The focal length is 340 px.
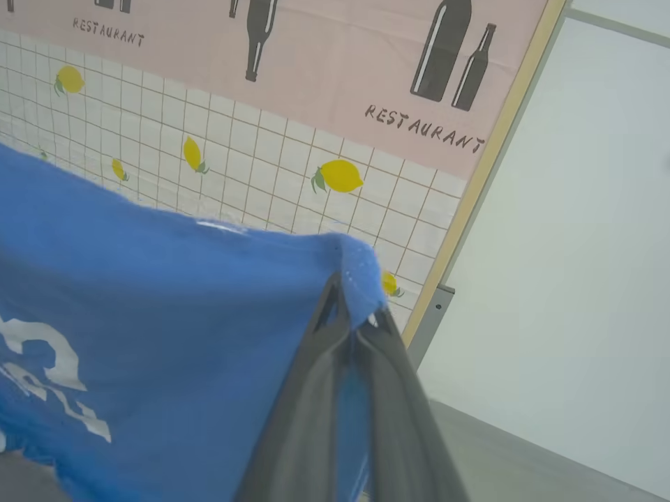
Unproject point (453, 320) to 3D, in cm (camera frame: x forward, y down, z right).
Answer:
(75.0, 15.2, 25.9)

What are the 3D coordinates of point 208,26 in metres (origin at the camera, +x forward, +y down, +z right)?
(0.545, -0.360, -0.202)

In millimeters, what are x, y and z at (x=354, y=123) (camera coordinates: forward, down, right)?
(518, -193, 31)

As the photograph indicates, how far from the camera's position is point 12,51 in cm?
70.4

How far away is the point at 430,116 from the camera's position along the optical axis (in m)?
0.48

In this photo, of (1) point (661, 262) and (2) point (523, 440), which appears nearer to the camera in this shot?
(1) point (661, 262)

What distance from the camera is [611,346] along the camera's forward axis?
655 mm

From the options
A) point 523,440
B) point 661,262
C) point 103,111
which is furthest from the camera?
point 523,440

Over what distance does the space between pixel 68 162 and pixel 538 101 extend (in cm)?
94.6

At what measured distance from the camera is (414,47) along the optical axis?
0.46 meters

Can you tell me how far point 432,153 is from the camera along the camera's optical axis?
19.49 inches

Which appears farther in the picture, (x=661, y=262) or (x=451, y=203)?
(x=661, y=262)

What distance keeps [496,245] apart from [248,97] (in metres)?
0.53

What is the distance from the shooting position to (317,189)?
57.1 cm

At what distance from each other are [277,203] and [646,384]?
31.40 inches

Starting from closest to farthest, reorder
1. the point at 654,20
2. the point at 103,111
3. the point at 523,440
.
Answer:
the point at 654,20 → the point at 103,111 → the point at 523,440

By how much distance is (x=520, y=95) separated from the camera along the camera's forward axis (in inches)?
17.21

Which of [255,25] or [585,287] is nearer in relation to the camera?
[255,25]

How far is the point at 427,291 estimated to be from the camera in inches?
22.12

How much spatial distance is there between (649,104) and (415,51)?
15.79 inches

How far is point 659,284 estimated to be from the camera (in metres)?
0.59

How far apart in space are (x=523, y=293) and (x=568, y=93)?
1.209ft

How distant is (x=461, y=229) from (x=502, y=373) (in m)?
0.42
